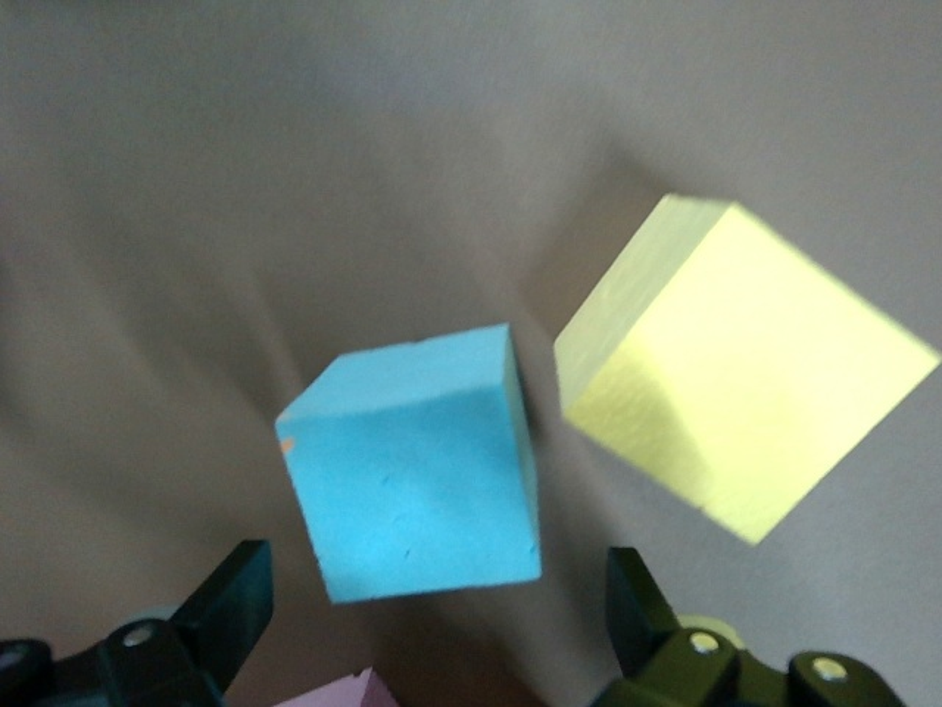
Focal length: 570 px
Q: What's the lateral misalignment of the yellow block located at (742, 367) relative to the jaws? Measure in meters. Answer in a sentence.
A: Taken left-right from the claw, the yellow block located at (742, 367) is located 0.070 m to the right.
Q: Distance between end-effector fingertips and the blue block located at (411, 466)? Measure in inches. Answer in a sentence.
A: The blue block located at (411, 466) is located 1.5 in from the end effector's fingertips.
